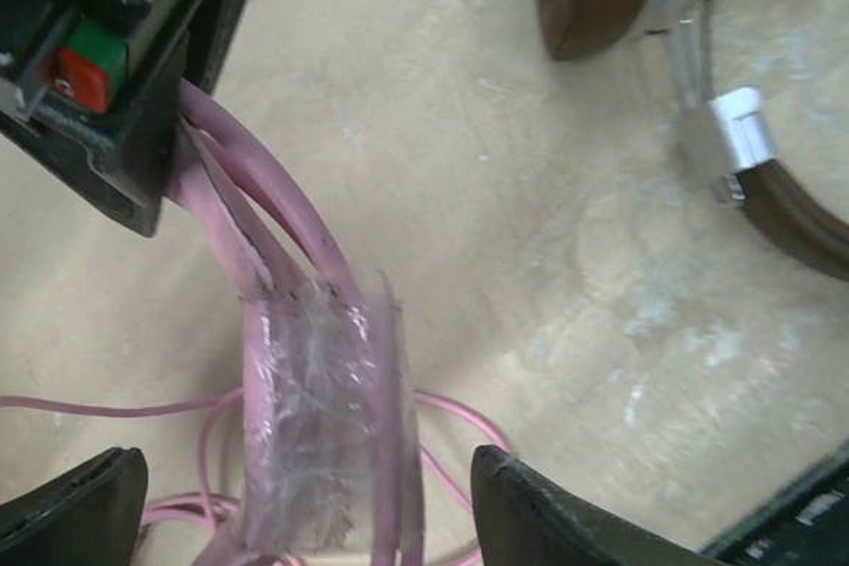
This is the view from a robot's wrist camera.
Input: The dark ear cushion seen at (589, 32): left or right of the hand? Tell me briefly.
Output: Right, that's it.
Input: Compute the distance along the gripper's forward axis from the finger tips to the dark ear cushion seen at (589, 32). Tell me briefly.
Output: About 14.3 cm along the axis.
